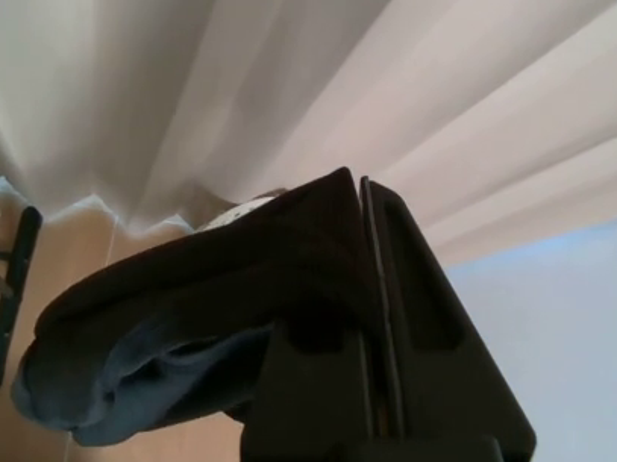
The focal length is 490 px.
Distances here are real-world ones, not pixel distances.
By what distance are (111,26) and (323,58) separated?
0.833 feet

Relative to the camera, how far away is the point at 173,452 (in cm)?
114.2

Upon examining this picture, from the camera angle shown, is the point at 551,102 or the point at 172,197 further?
the point at 172,197

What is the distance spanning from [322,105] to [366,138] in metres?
0.126

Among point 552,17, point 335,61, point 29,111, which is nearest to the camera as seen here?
point 552,17

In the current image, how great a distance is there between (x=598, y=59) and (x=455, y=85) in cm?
14.5

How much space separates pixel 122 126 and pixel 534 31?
0.591 meters

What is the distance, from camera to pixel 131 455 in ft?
3.627

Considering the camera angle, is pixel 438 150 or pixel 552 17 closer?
pixel 552 17

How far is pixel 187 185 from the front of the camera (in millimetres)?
1005

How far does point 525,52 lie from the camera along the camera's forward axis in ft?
1.614

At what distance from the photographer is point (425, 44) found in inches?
19.35

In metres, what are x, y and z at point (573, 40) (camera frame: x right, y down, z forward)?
(0.258, -0.185, 0.467)

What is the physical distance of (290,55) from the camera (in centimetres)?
53.7

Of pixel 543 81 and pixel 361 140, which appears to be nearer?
pixel 543 81

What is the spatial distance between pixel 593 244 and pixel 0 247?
1.230 meters

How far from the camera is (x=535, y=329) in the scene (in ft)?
3.218

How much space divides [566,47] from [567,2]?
0.066m

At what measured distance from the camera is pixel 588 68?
0.506 m

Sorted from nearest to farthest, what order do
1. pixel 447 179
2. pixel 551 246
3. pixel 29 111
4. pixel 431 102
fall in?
pixel 431 102 < pixel 29 111 < pixel 447 179 < pixel 551 246

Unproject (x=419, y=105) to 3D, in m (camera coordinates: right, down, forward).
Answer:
(0.139, -0.158, 0.611)

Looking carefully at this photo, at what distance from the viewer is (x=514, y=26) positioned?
0.458m

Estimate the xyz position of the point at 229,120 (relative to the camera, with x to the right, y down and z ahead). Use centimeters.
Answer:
(-11.3, -16.2, 71.9)
